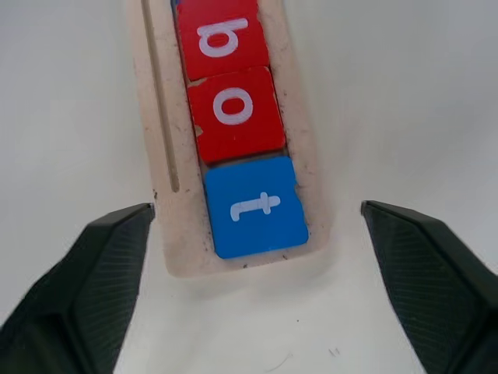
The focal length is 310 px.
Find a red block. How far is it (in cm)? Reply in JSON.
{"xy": [234, 107], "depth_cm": 11.0}
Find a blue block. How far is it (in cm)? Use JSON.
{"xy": [257, 214], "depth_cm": 10.3}
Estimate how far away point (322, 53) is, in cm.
13.1
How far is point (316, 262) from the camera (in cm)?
11.7
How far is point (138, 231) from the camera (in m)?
0.087
